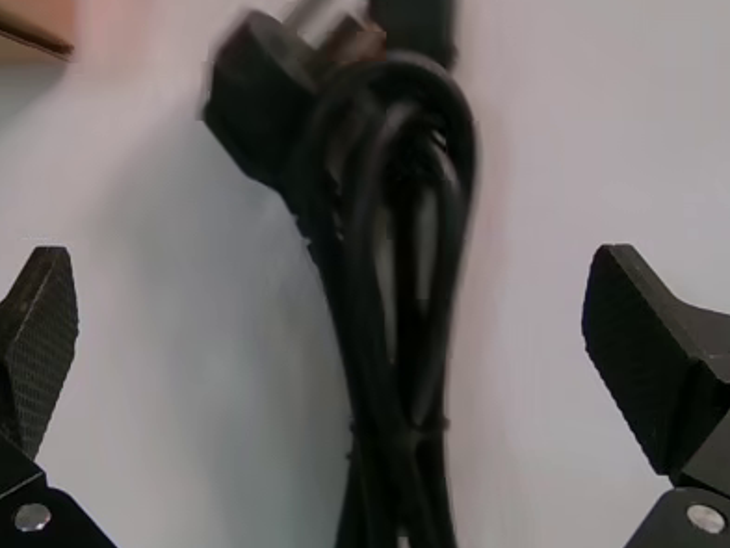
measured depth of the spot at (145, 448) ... 22.8cm.
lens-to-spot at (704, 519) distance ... 8.9cm.
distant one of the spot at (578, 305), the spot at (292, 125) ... The spot at (578, 305).
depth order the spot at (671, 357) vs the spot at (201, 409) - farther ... The spot at (201, 409).
